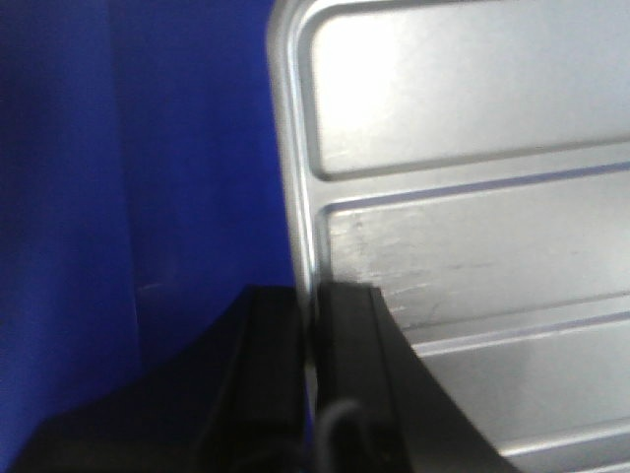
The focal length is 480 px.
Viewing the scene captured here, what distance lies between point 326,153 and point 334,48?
24 millimetres

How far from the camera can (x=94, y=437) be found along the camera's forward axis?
5.3cm

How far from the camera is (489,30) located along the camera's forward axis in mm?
116

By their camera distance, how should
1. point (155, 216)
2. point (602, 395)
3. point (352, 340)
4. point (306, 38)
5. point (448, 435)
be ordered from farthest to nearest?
1. point (155, 216)
2. point (602, 395)
3. point (306, 38)
4. point (352, 340)
5. point (448, 435)

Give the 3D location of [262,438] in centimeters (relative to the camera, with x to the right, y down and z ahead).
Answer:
(-0.6, 3.2, 7.1)

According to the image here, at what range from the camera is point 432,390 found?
7.5 centimetres

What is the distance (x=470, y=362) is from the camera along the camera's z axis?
0.425 feet

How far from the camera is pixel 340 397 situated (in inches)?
2.81

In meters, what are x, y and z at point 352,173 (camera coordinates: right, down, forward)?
(0.011, -0.010, 0.117)

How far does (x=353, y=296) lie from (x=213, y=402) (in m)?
0.04

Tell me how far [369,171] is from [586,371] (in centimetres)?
8.2

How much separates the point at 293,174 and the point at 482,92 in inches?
1.88

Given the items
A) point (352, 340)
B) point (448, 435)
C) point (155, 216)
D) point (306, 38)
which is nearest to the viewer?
point (448, 435)

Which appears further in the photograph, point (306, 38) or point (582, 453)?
point (582, 453)

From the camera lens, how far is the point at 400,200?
119 millimetres

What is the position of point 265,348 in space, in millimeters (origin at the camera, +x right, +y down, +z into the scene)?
(-7, 24, 87)

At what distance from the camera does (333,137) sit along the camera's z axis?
0.380 feet

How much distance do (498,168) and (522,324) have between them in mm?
43

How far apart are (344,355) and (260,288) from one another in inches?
1.29

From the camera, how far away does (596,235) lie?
12.8 centimetres

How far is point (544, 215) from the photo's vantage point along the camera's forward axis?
0.12 m

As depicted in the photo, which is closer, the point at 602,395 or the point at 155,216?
the point at 602,395

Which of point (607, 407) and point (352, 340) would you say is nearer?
point (352, 340)
